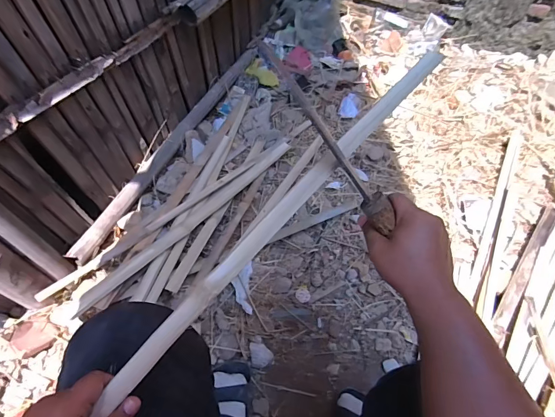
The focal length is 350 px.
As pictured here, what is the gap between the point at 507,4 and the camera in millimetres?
1280

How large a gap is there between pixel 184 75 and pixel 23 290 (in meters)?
0.698

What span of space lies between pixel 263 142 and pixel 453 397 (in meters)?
0.900

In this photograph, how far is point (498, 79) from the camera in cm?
126.7

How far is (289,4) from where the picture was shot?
4.516 ft

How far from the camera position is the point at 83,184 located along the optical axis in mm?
839

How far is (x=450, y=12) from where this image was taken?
4.485ft

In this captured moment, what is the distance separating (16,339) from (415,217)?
820mm

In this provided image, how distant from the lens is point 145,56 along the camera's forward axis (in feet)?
2.911

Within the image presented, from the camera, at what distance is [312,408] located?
73.2cm

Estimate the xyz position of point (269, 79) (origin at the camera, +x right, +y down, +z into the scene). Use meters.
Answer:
(-0.027, -0.452, 1.265)

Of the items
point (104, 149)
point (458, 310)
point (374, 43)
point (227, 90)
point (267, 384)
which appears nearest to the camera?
point (458, 310)

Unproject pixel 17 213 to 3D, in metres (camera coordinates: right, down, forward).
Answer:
(-0.527, 0.011, 0.717)

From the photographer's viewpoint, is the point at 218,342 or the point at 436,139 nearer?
the point at 218,342

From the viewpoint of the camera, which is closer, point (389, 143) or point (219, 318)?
point (219, 318)

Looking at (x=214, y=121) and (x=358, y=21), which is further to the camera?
(x=358, y=21)

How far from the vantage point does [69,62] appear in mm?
720

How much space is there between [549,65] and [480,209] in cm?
80.0

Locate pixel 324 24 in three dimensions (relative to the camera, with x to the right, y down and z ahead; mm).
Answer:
(185, -717, 1414)

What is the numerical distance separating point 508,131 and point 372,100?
43.1 centimetres

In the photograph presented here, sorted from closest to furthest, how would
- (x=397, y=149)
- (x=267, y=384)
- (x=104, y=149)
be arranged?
(x=267, y=384), (x=104, y=149), (x=397, y=149)

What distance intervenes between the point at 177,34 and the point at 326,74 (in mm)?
529

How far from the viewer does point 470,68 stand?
51.61 inches
